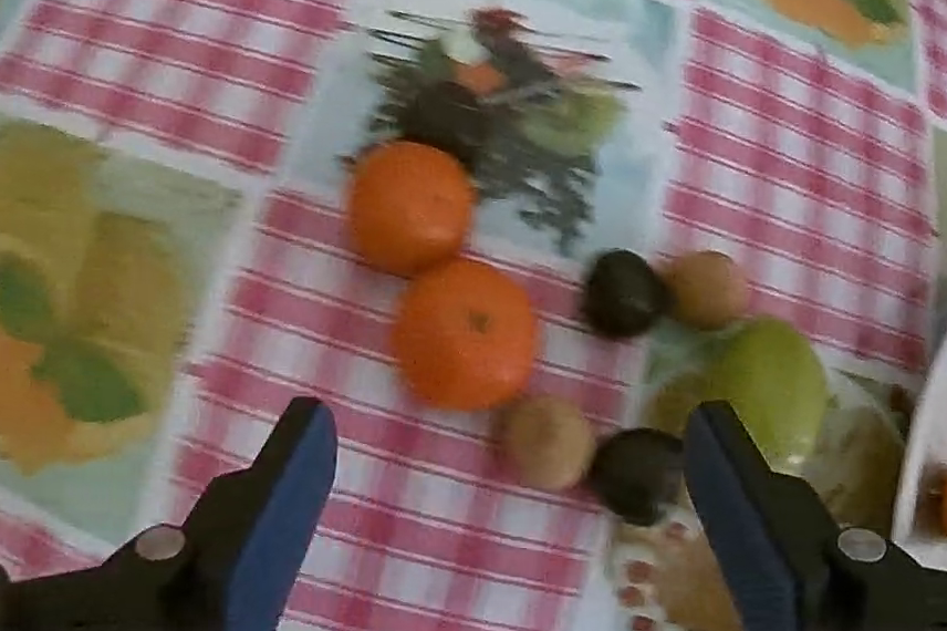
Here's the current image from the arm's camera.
Q1. The small brown fruit at (543, 431) or the orange at (464, 331): which is more compact in the real world?
A1. small brown fruit

Q2. Does the orange at (464, 331) need to move down or up in the image so that it reaches the small brown fruit at (543, 431)?
A2. down

